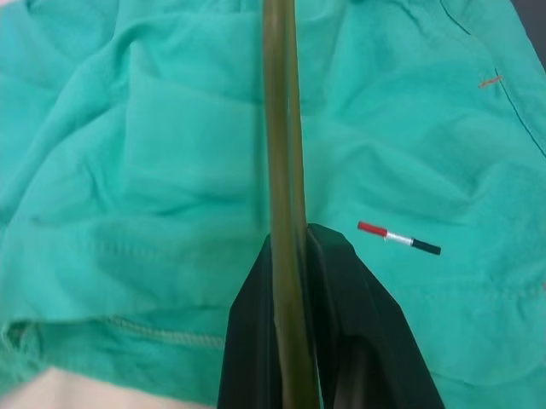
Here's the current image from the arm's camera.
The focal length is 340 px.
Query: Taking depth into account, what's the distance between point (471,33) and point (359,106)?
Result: 7.5 cm
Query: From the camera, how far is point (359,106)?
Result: 16.1 cm
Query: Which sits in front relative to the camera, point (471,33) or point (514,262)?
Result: Point (514,262)
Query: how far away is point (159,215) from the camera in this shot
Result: 13.4 cm
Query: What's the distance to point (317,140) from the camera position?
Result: 14.9 cm
